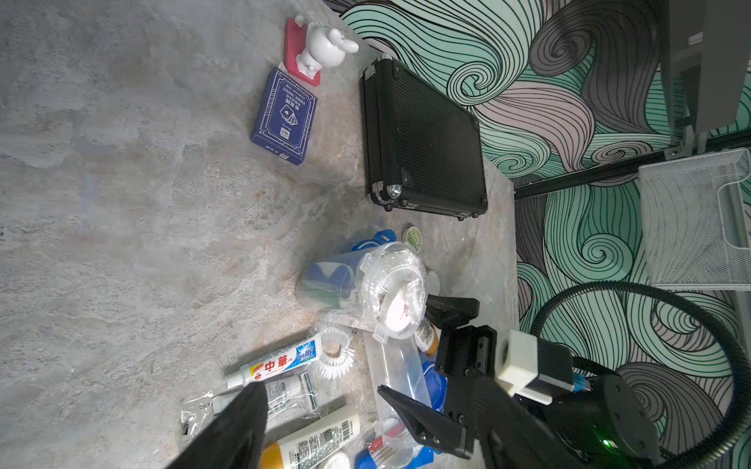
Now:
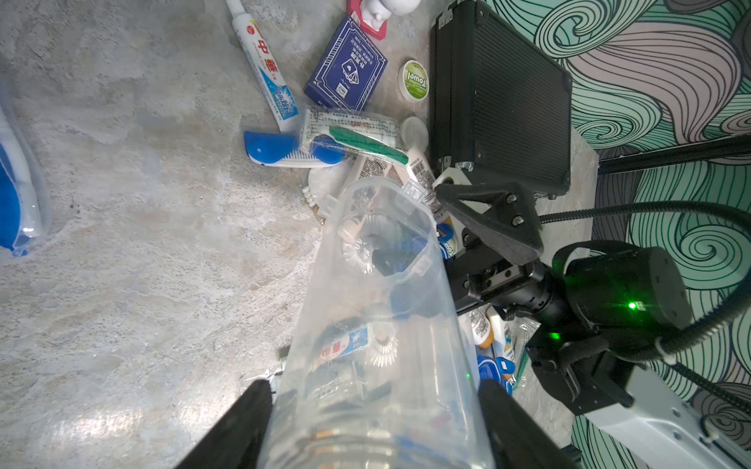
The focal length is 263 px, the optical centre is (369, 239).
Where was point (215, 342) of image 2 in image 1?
[153, 364]
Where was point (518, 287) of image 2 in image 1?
moved
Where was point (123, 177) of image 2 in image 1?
[56, 200]
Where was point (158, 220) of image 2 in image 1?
[93, 241]
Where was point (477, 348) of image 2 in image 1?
[423, 355]
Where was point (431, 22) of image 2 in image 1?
[359, 74]
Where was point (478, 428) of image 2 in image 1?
moved
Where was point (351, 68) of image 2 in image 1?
[288, 112]
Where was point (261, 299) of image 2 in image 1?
[204, 317]
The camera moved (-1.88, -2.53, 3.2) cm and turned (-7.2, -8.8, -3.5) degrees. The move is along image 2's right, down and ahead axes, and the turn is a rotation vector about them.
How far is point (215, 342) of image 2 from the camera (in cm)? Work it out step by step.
Match in image 1: (153, 364)
Lens distortion: small, but non-square pixels can throw off triangulation
Depth: about 23.2 cm
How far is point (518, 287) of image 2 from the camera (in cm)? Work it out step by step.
Match in image 1: it moved, so can't triangulate
Depth: about 20.4 cm
